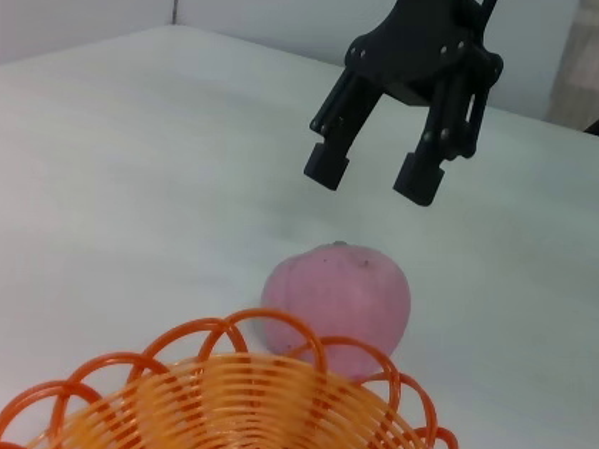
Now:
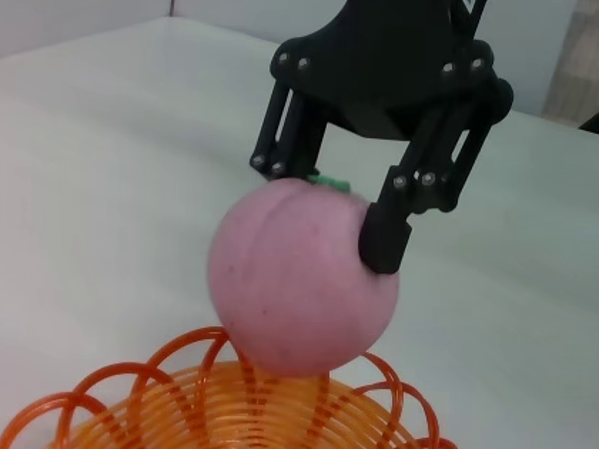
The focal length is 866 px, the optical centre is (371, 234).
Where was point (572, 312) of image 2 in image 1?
[574, 310]
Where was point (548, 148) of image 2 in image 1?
[550, 151]
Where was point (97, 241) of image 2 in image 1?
[98, 241]
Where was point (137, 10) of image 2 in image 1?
[141, 18]
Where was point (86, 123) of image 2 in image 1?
[88, 127]
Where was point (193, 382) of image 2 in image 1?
[189, 373]
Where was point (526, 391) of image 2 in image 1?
[527, 386]
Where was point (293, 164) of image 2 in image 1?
moved
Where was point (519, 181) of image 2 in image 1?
[521, 183]
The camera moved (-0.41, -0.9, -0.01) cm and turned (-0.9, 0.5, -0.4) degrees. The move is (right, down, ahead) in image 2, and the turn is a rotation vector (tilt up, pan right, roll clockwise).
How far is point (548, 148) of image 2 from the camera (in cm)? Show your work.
In image 1: (550, 151)
Lens distortion: small
With the camera's turn undone = (550, 151) rotated by (0.9, -0.5, 0.4) degrees = (543, 139)
Shift in y = 139 − 148 = -9 px, too small to triangulate
Estimated depth ≈ 74.9 cm
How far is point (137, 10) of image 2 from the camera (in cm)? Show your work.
In image 1: (141, 18)
Lens distortion: small
With the camera's turn undone = (141, 18) rotated by (0.9, -0.5, 0.4) degrees = (134, 1)
Shift in y = 1 − 10 = -9 px, too small to triangulate
Estimated depth ≈ 83.4 cm
